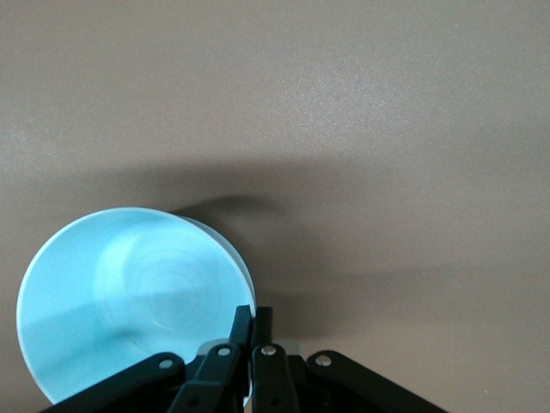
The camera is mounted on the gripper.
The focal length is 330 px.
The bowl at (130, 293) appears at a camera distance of 19.7 centimeters.
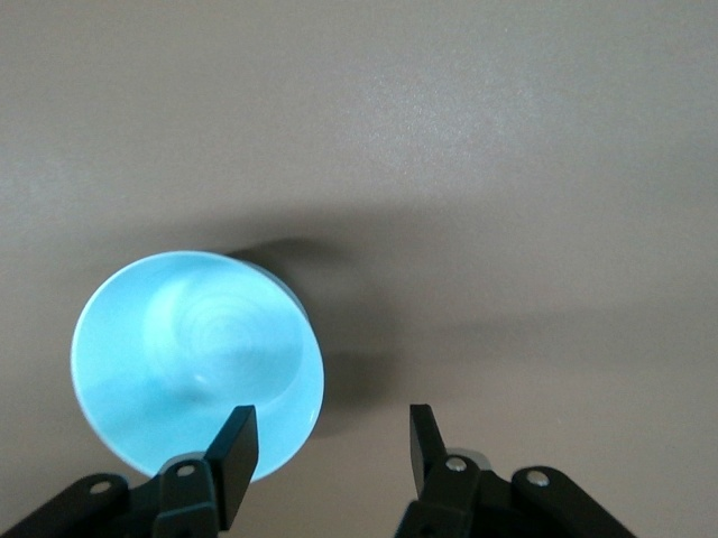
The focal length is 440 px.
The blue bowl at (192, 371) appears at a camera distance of 25.1 centimeters.
